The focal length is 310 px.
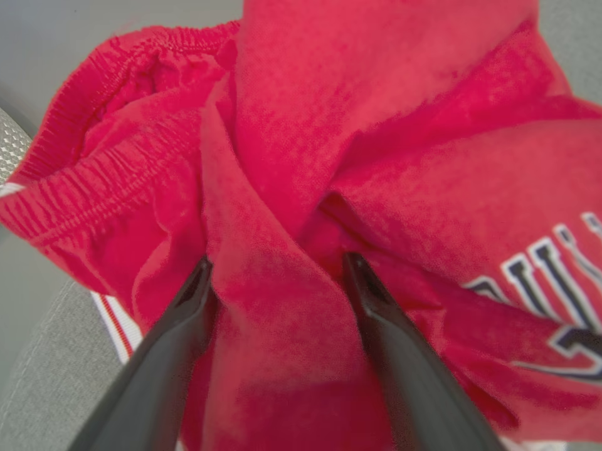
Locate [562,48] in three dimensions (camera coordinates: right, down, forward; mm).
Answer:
(148, -100, 170)

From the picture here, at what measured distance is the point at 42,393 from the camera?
0.135 metres

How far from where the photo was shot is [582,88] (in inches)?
6.40

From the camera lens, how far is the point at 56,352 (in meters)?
0.139

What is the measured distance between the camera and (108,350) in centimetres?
13.6

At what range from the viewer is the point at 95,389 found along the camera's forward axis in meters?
0.131

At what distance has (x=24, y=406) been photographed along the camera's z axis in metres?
0.135

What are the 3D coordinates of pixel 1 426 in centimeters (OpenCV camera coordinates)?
(-14.0, 9.5, 13.2)

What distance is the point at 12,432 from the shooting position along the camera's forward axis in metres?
0.131

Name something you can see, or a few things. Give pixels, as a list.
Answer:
- red garment (390, 126)

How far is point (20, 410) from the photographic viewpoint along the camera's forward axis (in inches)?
5.29
